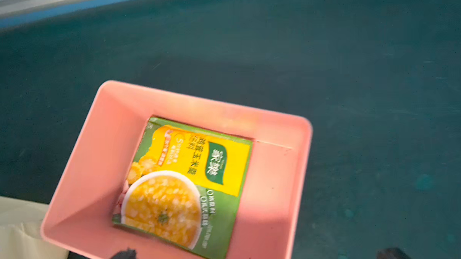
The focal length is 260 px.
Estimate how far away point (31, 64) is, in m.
0.425
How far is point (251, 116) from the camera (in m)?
0.256
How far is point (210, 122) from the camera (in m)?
0.303
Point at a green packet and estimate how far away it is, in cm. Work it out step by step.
Location: (187, 172)
Edge pixels: (129, 171), (239, 202)
Size in the image = sqrt((239 - 129)^2 + (202 - 171)^2) = 114 px
Actual size: about 14.3 cm
Distance = focal length * actual size / size in the image = 260 * 14.3 / 114 = 32.6 cm
